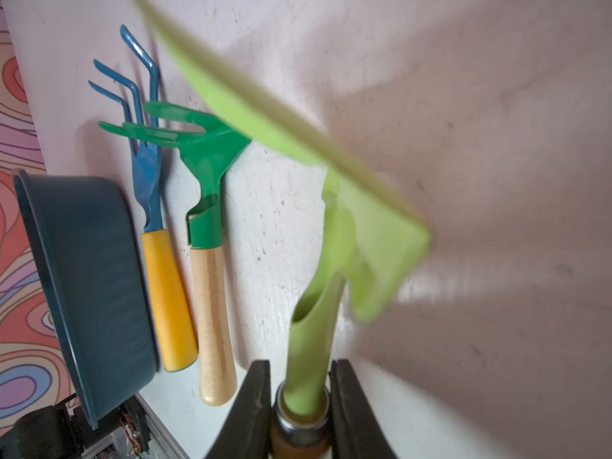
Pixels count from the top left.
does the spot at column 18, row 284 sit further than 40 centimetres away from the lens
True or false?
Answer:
True.
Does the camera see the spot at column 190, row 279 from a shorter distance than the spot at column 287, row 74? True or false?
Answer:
False.
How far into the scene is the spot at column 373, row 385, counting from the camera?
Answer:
10.6 centimetres.
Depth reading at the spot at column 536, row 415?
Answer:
7.1 centimetres.
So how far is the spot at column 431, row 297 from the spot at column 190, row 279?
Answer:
17.2 centimetres.
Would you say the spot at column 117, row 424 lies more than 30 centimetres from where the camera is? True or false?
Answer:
True.
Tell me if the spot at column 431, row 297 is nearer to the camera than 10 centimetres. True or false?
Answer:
True.
